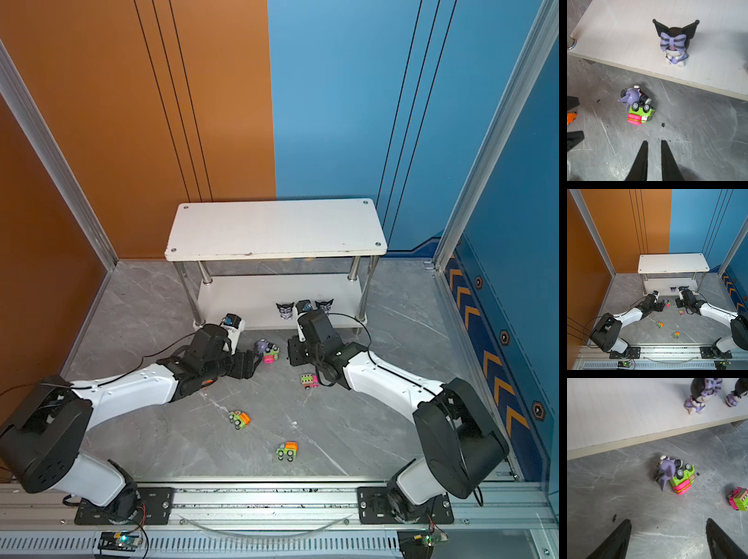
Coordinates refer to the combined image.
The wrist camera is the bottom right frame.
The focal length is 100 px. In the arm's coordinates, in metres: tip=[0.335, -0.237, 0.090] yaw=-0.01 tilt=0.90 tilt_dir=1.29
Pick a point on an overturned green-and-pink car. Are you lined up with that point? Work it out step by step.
Overturned green-and-pink car: at (683, 479)
Spot straight below the gripper: (651, 519)
Offset right in the image ≈ 0.045 m
Offset up in the image ≈ 0.058 m
Image right, in the arm's axes = (cos(yaw), sin(yaw)) = (cos(-0.01), sin(-0.01)) = (1.000, -0.010)
Image up, in the arm's axes = (-sin(yaw), cos(yaw)) = (0.010, 1.000)
Move = offset right × image right + offset up × image up = 0.045 × (1.000, -0.010) + 0.058 × (0.010, 1.000) = (0.046, 0.058) m
New position = tip + move = (0.335, -0.237) + (0.046, 0.058) = (0.381, -0.179) m
Distance to move = √(0.046² + 0.058²) = 0.074 m
Lined up (within 0.02 m)? 0.074 ≥ 0.02, so no
